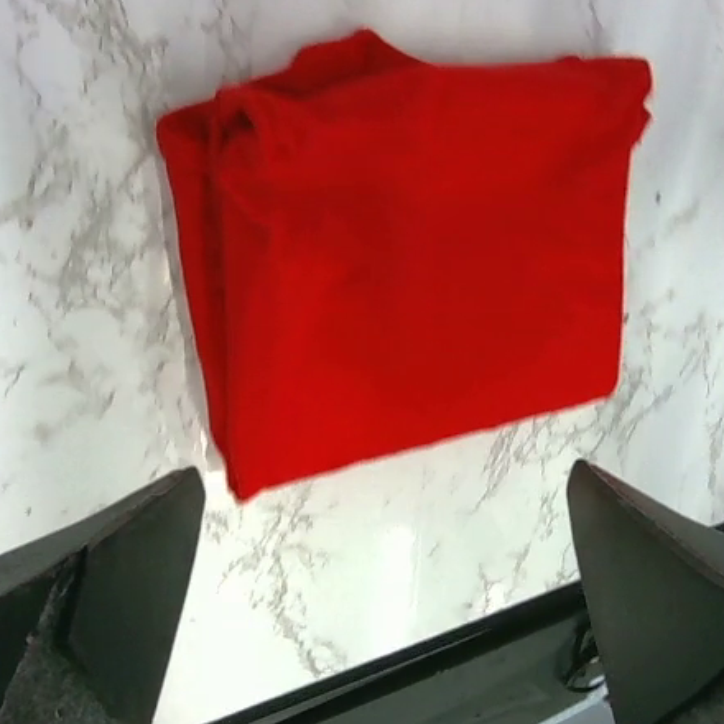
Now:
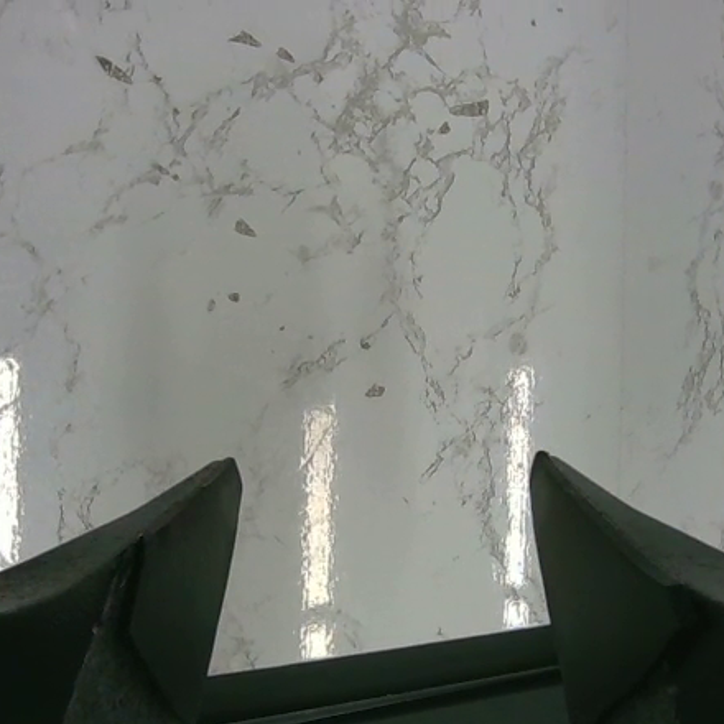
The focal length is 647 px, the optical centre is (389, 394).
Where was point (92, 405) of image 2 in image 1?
out of view
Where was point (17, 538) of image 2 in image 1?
out of view
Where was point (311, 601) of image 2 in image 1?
hidden
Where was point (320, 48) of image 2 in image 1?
[22, 182]
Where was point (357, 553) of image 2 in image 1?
hidden
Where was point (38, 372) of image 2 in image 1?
out of view
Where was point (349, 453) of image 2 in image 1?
hidden
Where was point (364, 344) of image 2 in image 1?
hidden
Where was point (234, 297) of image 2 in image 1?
out of view
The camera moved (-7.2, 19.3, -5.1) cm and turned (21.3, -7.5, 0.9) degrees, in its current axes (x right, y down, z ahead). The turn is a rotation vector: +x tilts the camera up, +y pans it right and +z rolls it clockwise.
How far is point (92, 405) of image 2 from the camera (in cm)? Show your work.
Same point in image 1: out of view, so can't triangulate
Depth ≈ 28.6 cm
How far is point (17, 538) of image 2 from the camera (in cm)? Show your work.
Same point in image 1: out of view, so can't triangulate
Depth ≈ 27.5 cm
